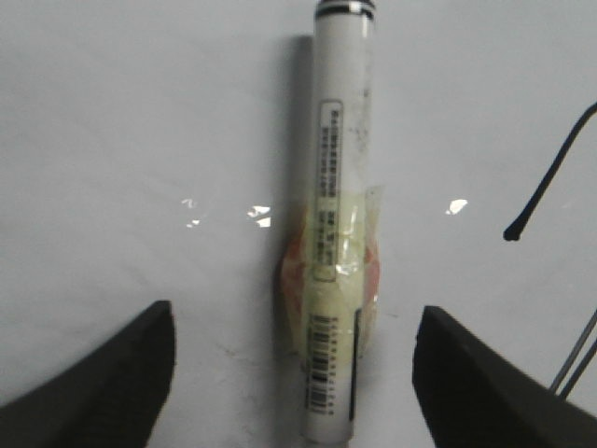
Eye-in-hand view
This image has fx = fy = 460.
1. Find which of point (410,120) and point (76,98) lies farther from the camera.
point (410,120)
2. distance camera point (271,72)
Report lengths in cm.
12.3
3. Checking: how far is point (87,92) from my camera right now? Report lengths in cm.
11.2
